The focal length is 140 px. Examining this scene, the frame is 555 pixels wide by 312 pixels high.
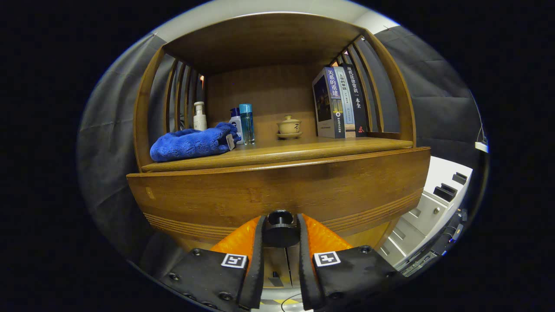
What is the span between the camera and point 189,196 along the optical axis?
5.81 inches

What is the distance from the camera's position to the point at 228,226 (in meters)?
0.16

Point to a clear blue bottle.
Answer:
(247, 123)

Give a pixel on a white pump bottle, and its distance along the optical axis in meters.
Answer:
(200, 116), 0.406 meters

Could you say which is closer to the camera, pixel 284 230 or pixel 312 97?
pixel 284 230

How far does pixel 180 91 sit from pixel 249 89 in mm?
283

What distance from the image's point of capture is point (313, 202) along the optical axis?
157 mm

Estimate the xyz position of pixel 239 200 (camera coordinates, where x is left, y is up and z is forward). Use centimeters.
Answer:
(4.7, -5.1, 15.1)

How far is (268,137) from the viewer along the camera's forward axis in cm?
55.1

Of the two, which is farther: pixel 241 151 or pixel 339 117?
pixel 339 117

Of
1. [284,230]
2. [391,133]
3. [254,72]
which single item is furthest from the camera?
[254,72]

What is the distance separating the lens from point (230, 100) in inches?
20.01

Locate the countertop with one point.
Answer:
(282,149)

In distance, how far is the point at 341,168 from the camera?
5.98 inches

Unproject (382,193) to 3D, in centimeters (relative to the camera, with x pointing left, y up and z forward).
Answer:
(-14.7, -5.2, 16.3)

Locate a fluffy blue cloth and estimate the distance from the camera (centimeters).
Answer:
[190,143], 21.3 centimeters

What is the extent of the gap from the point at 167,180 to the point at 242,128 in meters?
0.34

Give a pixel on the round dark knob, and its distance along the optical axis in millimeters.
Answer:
[279,229], 111 millimeters

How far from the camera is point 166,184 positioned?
0.14 meters

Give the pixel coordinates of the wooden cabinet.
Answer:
[277,47]

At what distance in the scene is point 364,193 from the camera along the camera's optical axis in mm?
161

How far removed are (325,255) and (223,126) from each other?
328mm

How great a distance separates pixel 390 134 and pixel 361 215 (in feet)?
0.77
